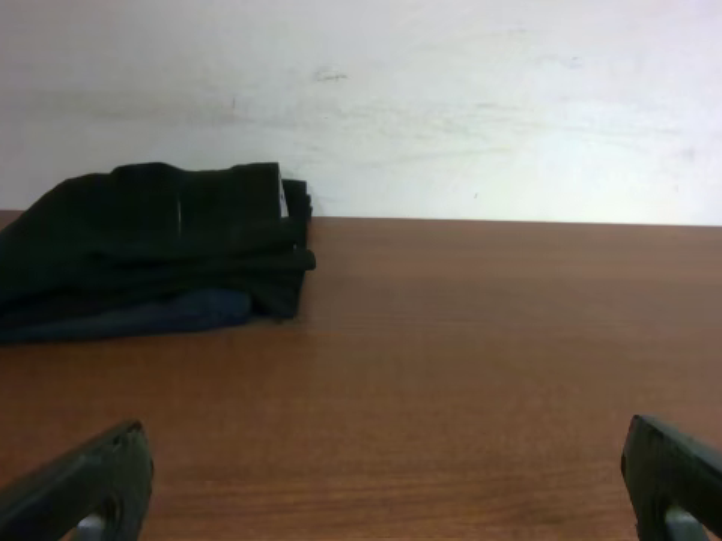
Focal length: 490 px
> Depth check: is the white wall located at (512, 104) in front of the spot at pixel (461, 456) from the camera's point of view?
No
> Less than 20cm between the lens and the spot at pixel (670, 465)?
Yes
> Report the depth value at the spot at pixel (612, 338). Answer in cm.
41.6cm
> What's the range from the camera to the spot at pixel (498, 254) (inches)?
21.6in
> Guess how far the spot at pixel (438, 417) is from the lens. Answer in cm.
33.6cm
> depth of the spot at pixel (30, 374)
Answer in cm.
37.1cm
